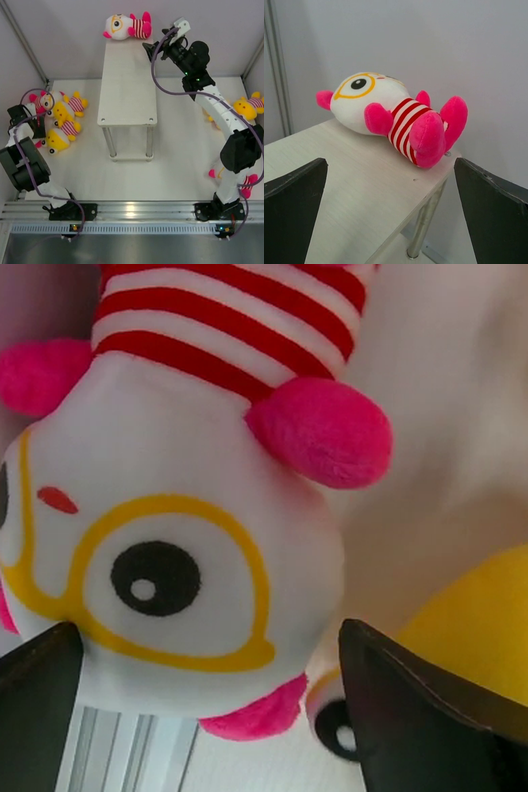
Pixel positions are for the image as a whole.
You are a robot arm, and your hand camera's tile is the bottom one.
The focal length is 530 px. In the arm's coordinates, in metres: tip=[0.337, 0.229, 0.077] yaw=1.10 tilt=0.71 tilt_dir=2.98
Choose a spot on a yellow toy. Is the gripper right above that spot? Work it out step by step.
Yellow toy: at (522, 634)
Going straight down, the gripper lands at: (208, 634)
Offset right in the picture ≈ 0.077 m
Offset up in the picture ≈ 0.009 m
Picture right, in the arm's axes = (cos(yaw), sin(yaw)) = (cos(1.10), sin(1.10)) = (0.454, 0.891)
Picture up, in the arm's axes = (-sin(yaw), cos(yaw)) = (-0.891, 0.454)
Move = offset right × picture right + offset up × picture up = 0.077 × (0.454, 0.891) + 0.009 × (-0.891, 0.454) = (0.027, 0.073) m
Target = tip + move = (0.337, 0.229) + (0.027, 0.073) = (0.364, 0.302) m
Distance to move = √(0.027² + 0.073²) = 0.078 m
Lined up (within 0.02 m)? 0.078 ≥ 0.02, so no
